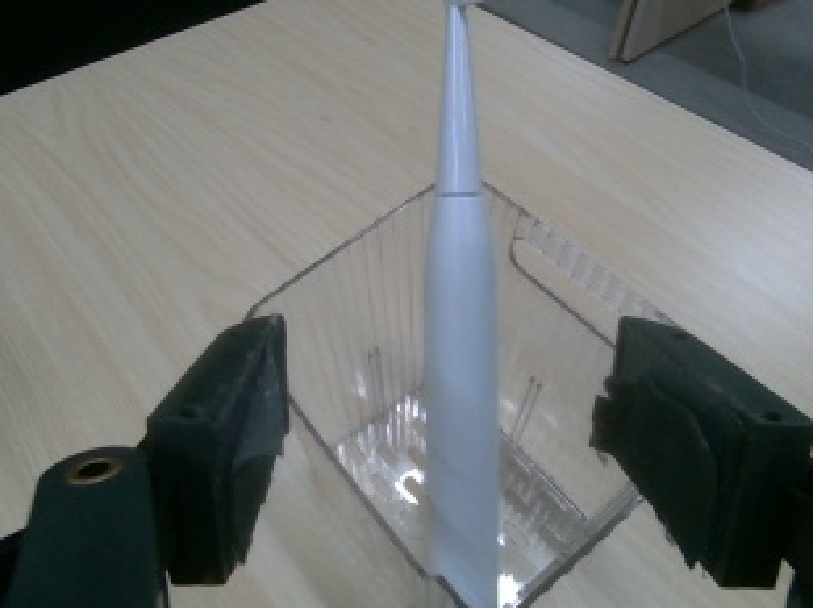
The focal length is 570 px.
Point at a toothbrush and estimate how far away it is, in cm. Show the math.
Location: (459, 343)
Endpoints: (428, 307), (497, 306)
Size in pixels = sqrt((497 - 428)**2 + (307 - 306)**2) = 69 px
Physical size ~ 2.1 cm
Depth = focal length * physical size / size in pixels = 570 * 2.1 / 69 = 17.3 cm
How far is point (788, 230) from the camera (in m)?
0.349
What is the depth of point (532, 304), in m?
0.199
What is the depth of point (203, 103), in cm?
42.5
